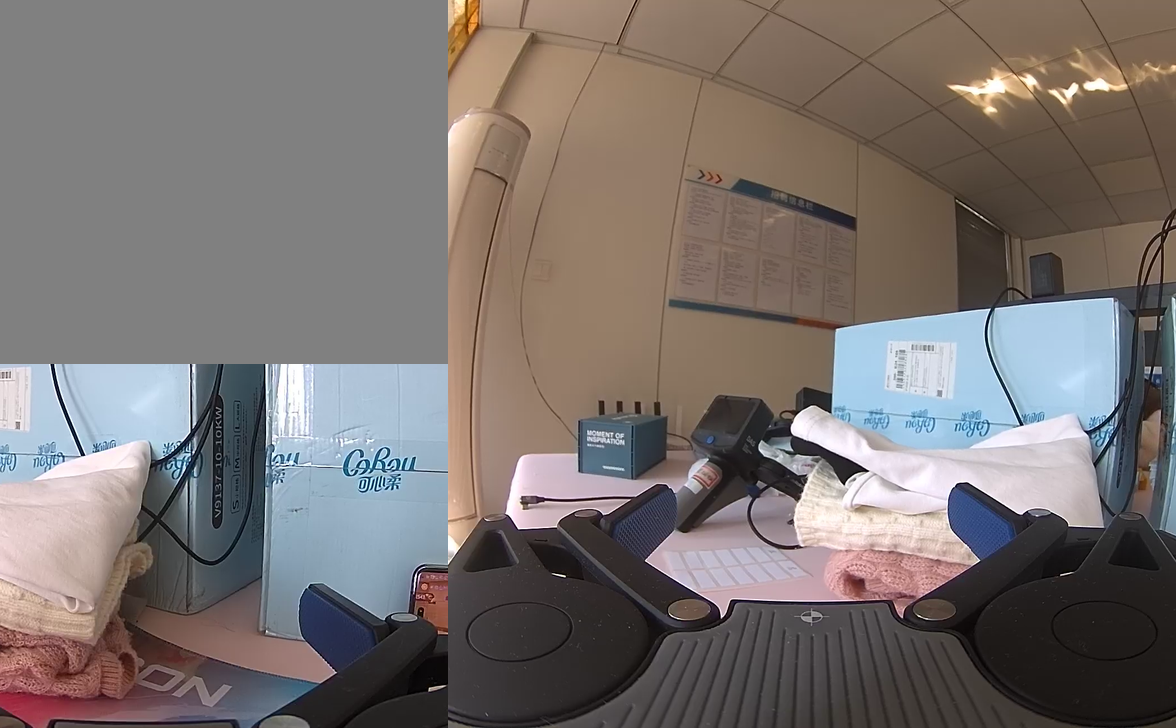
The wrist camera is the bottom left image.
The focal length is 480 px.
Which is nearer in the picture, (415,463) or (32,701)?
(32,701)

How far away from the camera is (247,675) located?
33.2cm

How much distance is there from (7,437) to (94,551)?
335 millimetres

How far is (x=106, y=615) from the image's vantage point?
0.273 m

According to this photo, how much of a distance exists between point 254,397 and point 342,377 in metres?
0.144

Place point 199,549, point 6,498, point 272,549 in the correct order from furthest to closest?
1. point 199,549
2. point 272,549
3. point 6,498

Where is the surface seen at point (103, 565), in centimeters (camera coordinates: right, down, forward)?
(-7.1, 1.2, 28.2)

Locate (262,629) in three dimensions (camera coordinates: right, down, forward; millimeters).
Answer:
(33, 70, 403)

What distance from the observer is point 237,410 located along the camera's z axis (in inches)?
17.49

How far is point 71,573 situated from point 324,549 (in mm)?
194

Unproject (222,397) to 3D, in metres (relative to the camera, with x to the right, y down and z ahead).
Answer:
(0.001, -0.131, 0.420)

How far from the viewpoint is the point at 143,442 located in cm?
41.4

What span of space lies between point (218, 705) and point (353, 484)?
0.182m

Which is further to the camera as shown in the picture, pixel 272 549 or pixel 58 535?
pixel 272 549

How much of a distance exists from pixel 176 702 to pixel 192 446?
8.35 inches

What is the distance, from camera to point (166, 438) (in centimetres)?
41.1

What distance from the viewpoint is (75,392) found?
45.5cm

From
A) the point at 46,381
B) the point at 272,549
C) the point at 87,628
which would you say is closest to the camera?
the point at 87,628

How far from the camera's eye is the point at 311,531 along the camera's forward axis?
1.207 ft

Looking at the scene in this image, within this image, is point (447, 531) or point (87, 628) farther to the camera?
point (447, 531)

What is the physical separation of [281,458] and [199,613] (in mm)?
167

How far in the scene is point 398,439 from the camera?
1.091ft

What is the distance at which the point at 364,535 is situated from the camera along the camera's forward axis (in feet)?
1.166
